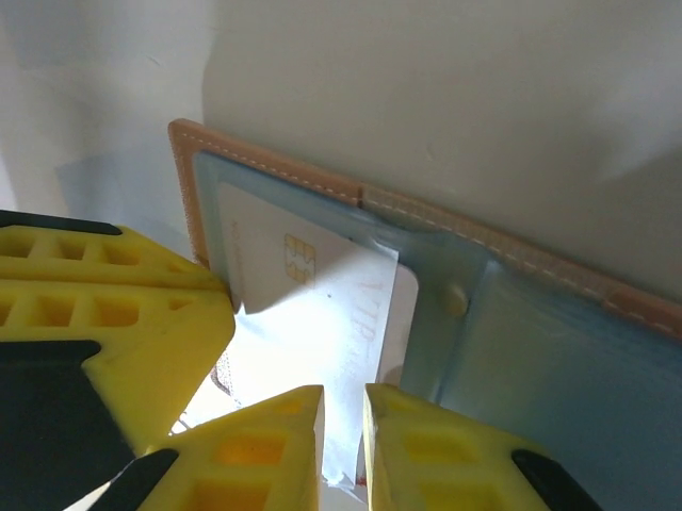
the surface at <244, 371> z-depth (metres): 0.136
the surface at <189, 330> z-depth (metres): 0.100
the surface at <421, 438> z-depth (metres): 0.070
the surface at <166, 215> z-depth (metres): 0.142
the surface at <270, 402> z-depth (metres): 0.080
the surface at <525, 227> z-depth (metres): 0.066
